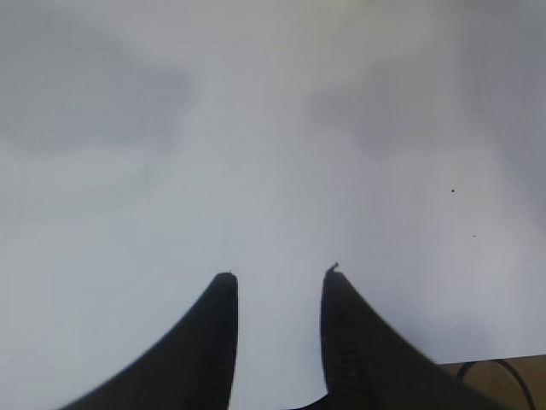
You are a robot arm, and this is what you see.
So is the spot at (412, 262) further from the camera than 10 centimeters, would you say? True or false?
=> True.
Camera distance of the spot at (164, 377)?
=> Roughly 7.0 centimeters.
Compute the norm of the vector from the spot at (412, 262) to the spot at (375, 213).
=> Roughly 4.9 centimeters.
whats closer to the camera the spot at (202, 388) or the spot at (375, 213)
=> The spot at (202, 388).
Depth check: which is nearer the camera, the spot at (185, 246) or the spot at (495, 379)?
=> The spot at (185, 246).
